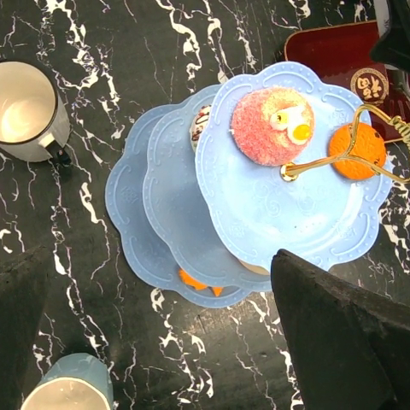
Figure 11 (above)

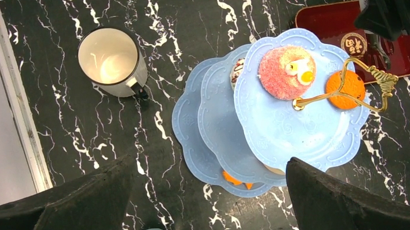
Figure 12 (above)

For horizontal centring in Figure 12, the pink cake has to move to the left.
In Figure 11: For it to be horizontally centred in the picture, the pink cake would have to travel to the left.
